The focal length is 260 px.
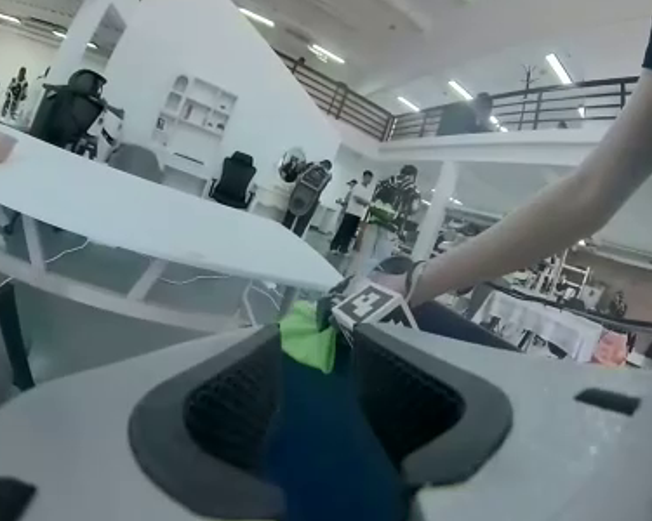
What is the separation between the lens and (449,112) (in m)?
3.93

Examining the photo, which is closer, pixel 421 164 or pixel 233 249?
pixel 233 249

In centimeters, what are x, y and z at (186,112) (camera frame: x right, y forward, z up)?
(-181.3, 274.5, 185.2)

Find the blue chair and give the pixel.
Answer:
[334,490]

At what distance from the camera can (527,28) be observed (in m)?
2.60

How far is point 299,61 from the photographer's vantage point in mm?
4125

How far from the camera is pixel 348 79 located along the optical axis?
4.95 metres

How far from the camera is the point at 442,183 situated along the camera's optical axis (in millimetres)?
3875

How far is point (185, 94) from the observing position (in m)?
2.64

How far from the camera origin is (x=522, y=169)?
9.896 feet

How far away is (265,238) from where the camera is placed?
2.257ft

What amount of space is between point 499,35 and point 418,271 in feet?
17.62

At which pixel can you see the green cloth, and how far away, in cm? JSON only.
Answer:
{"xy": [310, 337], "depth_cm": 43.8}

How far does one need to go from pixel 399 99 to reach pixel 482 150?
107.01 inches

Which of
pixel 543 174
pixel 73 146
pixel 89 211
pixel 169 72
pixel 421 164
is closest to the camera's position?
pixel 89 211

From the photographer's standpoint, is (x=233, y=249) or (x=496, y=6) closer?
(x=233, y=249)

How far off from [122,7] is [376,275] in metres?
4.16

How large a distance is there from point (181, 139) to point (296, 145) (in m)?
1.64

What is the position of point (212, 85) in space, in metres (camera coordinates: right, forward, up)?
(-1.501, 2.752, 2.243)
